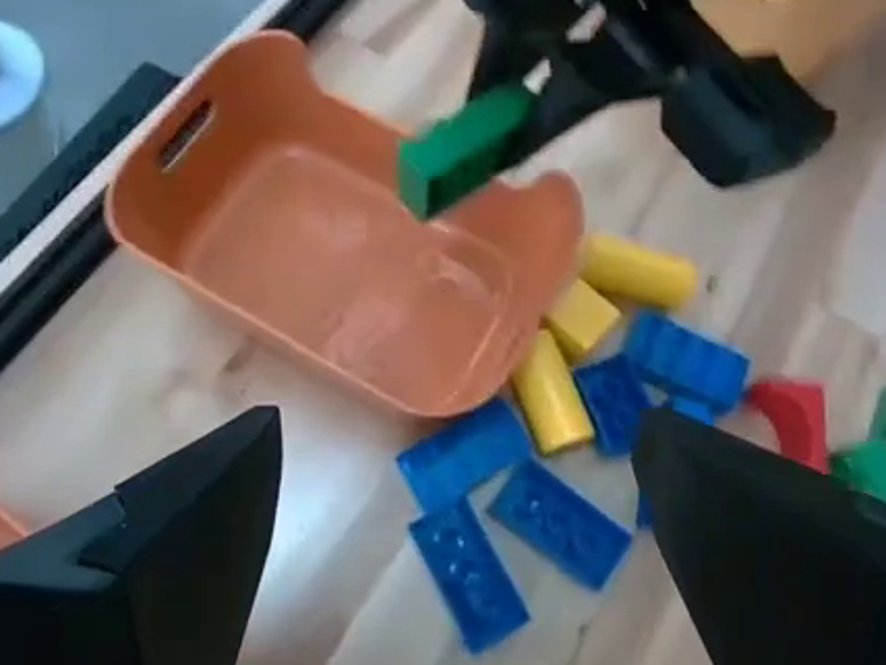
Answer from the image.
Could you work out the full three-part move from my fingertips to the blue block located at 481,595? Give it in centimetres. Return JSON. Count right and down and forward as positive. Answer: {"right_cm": 2.9, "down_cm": 17.2, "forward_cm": 15.6}
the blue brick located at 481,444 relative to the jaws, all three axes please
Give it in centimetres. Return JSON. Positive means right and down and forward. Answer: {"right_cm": 3.1, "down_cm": 11.8, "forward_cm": 20.1}
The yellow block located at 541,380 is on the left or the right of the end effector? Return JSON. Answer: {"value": "right"}
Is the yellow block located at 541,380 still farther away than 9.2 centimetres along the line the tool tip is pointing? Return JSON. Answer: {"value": true}
